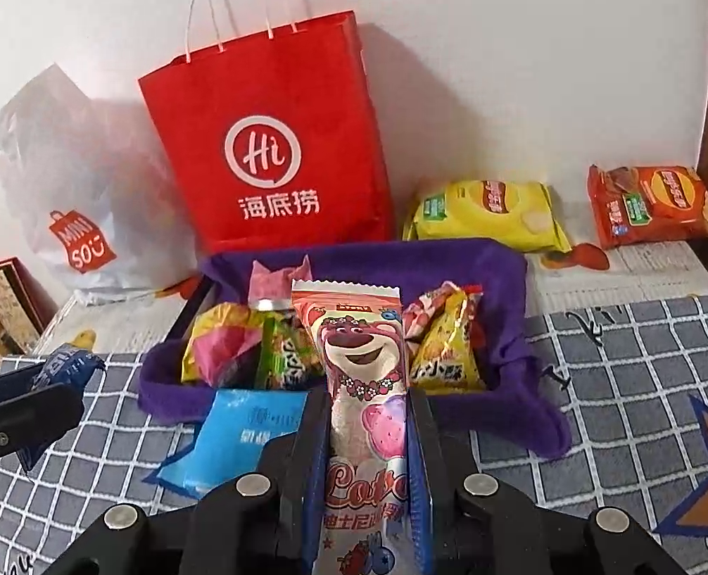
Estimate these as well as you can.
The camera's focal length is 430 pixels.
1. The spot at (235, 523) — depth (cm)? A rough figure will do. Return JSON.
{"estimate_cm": 7}
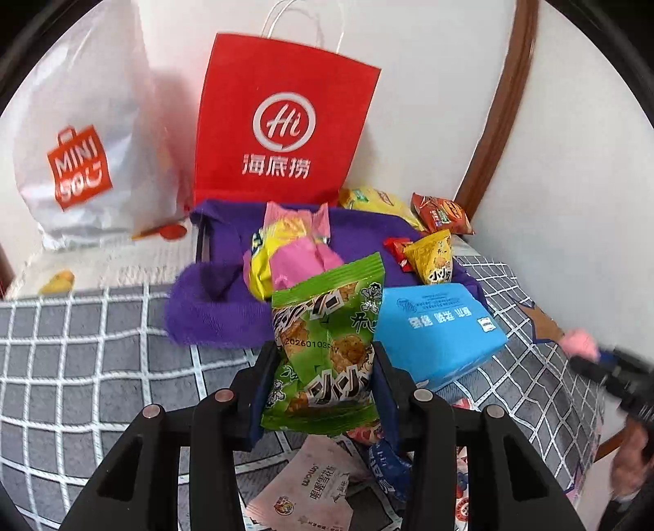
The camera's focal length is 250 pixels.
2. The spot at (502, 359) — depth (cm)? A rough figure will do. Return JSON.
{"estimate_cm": 24}
